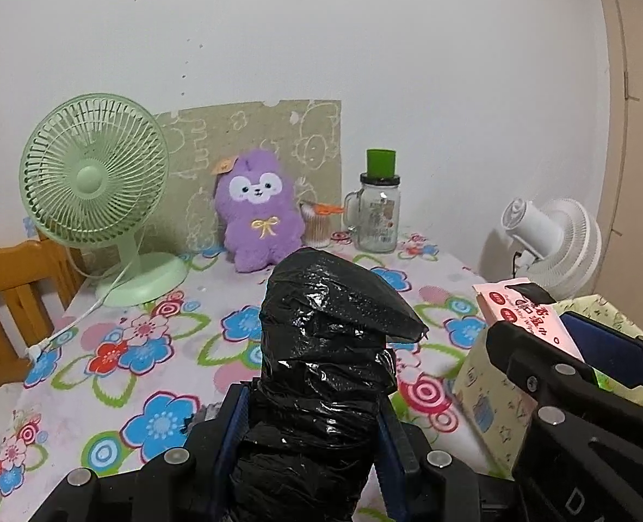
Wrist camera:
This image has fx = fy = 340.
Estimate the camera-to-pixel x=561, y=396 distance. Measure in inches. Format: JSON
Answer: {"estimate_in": 2.7}
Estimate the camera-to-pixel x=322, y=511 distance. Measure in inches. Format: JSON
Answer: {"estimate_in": 2.9}
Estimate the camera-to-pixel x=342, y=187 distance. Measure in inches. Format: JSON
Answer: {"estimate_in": 27.6}
